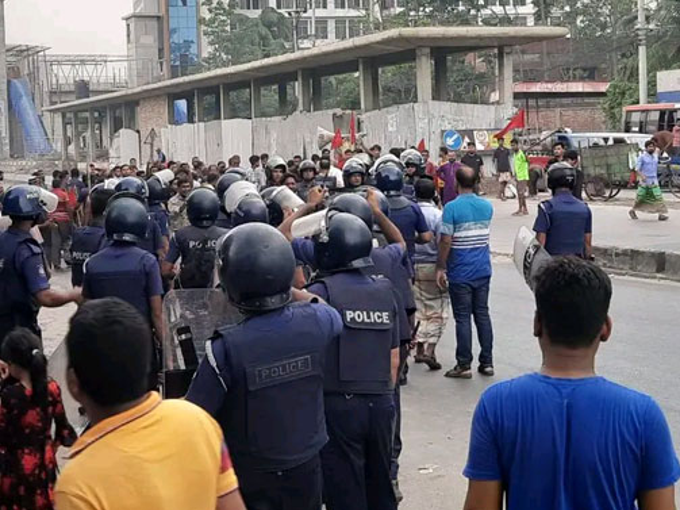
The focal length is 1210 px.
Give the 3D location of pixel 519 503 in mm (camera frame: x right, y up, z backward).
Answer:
(469, -649, -3155)

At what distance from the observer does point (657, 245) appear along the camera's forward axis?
19.0 m

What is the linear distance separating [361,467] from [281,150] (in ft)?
125

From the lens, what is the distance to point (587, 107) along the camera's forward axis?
5820 centimetres

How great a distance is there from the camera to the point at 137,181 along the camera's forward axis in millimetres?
10746

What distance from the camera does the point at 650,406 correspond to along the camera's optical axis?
3.12m

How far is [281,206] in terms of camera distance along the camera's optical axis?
889 centimetres

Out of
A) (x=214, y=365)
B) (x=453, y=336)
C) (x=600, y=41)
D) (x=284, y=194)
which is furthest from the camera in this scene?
(x=600, y=41)

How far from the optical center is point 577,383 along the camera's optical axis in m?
3.11

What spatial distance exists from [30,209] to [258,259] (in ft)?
10.2

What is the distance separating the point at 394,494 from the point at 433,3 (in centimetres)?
6418

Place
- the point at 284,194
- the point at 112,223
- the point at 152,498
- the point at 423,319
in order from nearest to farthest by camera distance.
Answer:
1. the point at 152,498
2. the point at 112,223
3. the point at 284,194
4. the point at 423,319

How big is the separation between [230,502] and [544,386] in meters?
0.86

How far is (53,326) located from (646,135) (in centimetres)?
2662

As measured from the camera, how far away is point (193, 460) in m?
2.86

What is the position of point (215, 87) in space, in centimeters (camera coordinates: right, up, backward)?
(-552, 744, -5359)

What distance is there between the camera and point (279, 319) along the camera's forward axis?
167 inches

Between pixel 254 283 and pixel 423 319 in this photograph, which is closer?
pixel 254 283

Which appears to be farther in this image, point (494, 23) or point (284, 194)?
point (494, 23)

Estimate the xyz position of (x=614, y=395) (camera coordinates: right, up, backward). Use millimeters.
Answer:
(701, -359, -3097)

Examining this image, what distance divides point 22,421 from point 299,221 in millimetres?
1880

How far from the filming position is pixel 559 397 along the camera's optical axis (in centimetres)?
310

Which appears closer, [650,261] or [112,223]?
[112,223]
